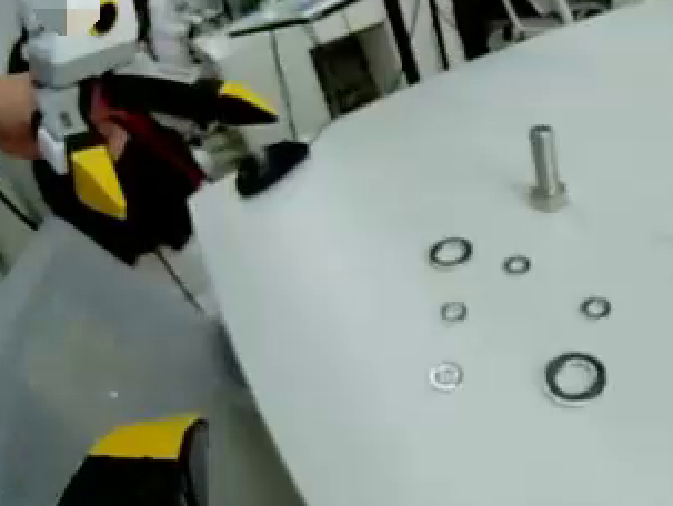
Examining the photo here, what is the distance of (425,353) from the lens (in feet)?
0.926

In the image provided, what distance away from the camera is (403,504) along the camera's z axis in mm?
210

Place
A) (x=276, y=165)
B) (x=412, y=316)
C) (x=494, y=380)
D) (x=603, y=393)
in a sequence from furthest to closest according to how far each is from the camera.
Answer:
(x=276, y=165)
(x=412, y=316)
(x=494, y=380)
(x=603, y=393)

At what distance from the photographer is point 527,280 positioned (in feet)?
0.972

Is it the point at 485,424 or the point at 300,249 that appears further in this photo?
the point at 300,249

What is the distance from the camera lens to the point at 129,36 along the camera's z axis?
0.288 metres

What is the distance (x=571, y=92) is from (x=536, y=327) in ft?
1.254

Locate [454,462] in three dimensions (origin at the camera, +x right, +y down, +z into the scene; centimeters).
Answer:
(5.5, 10.8, 21.8)

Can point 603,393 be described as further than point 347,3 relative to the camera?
No

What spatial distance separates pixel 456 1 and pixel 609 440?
254.3cm

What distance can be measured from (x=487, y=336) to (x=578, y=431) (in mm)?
87

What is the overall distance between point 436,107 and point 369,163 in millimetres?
145

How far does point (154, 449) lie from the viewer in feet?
0.296

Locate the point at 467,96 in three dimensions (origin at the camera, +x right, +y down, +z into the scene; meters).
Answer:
(0.169, -0.208, 0.584)

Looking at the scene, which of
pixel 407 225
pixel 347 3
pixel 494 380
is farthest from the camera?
pixel 347 3

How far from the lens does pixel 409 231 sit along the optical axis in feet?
1.272

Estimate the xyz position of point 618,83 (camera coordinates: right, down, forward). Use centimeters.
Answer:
(34.3, -21.3, 48.3)

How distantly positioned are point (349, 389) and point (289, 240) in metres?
0.193

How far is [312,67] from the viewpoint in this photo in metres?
2.157

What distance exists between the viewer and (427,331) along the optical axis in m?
0.295

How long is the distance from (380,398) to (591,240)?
0.605 ft

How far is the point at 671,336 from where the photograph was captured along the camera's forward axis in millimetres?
216

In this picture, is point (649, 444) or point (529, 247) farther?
point (529, 247)
